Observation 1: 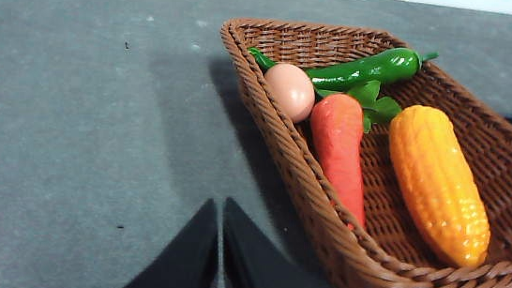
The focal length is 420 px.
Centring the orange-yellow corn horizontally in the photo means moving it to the left.
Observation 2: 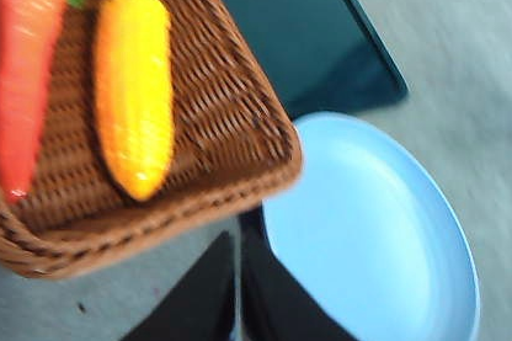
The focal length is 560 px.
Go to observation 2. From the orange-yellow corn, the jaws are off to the right as seen in the photo.
